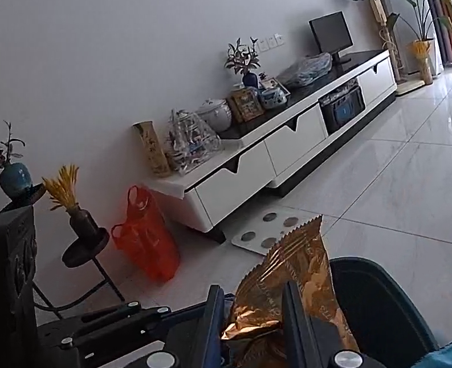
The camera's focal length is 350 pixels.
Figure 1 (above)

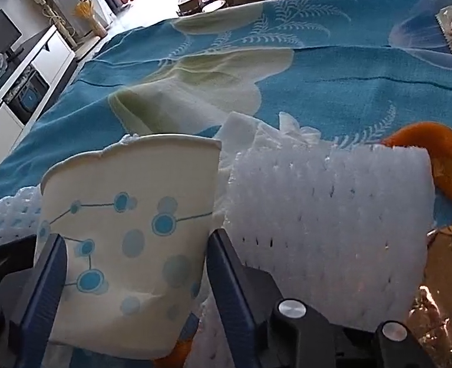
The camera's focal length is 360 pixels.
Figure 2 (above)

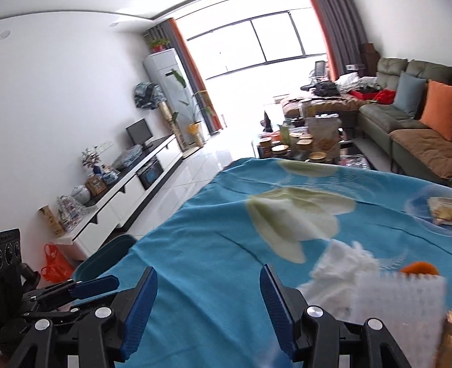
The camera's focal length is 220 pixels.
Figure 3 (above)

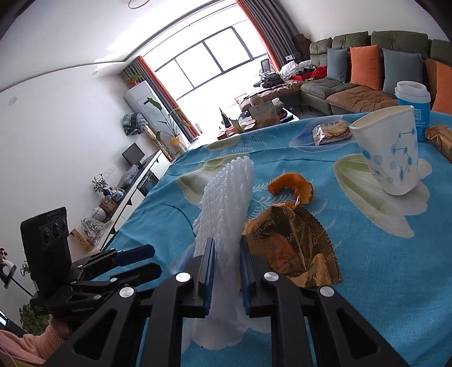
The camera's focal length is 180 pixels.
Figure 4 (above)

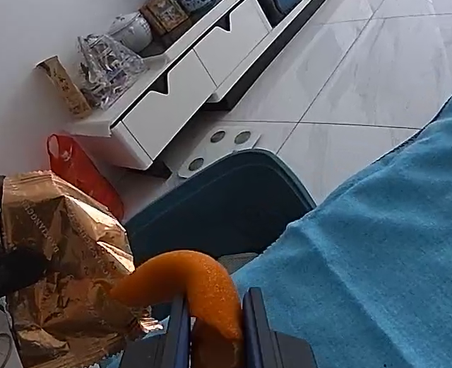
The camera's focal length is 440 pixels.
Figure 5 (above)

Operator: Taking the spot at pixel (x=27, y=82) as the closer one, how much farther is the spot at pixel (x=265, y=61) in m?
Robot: About 0.44 metres further away.
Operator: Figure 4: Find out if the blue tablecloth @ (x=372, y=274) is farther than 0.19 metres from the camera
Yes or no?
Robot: No
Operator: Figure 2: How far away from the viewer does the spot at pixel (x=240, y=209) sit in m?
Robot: Estimated at 0.12 metres.
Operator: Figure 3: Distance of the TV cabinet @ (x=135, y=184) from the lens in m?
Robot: Approximately 2.09 metres.
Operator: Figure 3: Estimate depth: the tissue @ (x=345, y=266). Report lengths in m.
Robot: 0.17 metres from the camera.
